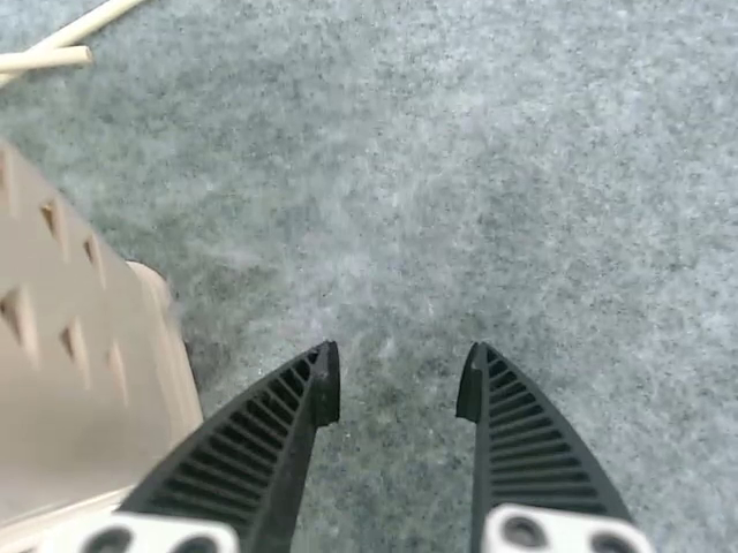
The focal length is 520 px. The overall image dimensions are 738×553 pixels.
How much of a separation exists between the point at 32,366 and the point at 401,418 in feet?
0.32

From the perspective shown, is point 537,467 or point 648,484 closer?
point 537,467

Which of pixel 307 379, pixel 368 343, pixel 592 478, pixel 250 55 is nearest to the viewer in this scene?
pixel 592 478

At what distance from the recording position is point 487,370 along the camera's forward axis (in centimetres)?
11.8

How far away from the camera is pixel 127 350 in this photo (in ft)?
0.39

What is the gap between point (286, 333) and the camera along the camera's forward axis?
159 mm

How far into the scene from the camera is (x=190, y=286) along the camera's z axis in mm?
164

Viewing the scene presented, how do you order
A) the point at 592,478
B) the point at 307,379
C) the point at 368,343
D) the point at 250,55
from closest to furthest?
the point at 592,478 → the point at 307,379 → the point at 368,343 → the point at 250,55

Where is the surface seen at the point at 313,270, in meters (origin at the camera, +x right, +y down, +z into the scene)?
(-0.016, -0.001, 0.167)

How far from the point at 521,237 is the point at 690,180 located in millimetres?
64

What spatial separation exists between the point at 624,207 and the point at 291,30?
14.0cm

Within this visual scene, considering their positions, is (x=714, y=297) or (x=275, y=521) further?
(x=714, y=297)

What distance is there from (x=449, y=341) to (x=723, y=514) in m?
0.09

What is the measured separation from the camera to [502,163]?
0.600ft

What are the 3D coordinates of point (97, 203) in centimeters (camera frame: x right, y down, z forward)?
(-8.9, -2.3, 17.5)

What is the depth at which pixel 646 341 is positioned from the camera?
15.9cm

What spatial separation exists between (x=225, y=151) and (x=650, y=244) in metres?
0.15

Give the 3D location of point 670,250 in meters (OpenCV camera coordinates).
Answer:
(0.100, -0.007, 0.171)

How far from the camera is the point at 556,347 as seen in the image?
0.16 m

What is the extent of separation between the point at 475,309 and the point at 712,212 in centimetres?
8.9

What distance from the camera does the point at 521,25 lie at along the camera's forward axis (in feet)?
0.68

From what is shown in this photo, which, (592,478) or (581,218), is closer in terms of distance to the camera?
(592,478)

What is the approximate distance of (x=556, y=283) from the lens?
0.545ft
